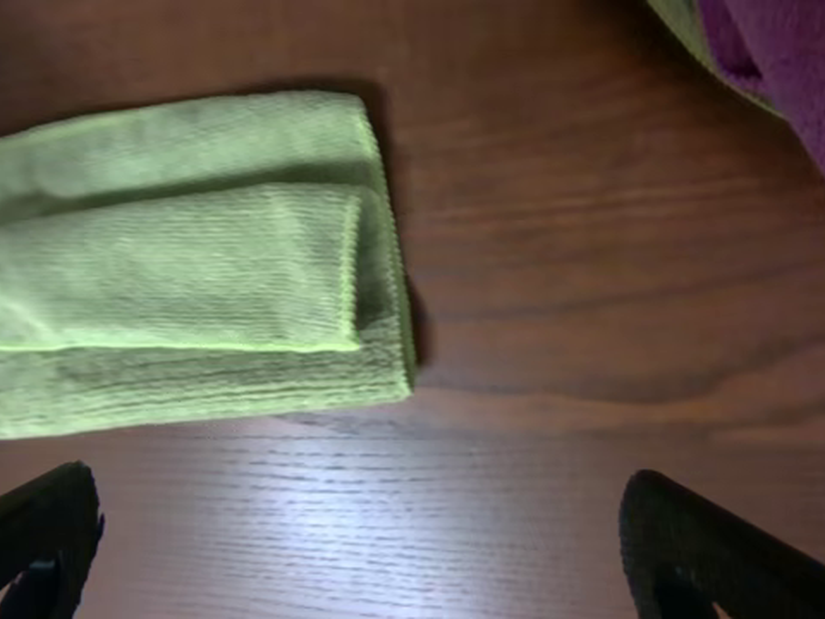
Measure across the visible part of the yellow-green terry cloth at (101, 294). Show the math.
Physical size ~ 12.9 cm
Opposite edges: (84, 118), (114, 427)
Size in the image = sqrt((114 - 84)**2 + (427 - 118)**2) = 310 px
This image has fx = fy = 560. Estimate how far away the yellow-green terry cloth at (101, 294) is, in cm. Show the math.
Depth = focal length * physical size / size in the image = 560 * 12.9 / 310 = 23.3 cm
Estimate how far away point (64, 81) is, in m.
0.237
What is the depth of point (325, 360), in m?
0.203
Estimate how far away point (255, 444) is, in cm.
24.1
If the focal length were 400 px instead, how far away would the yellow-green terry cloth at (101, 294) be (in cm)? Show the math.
Depth = focal length * physical size / size in the image = 400 * 12.9 / 310 = 16.6 cm
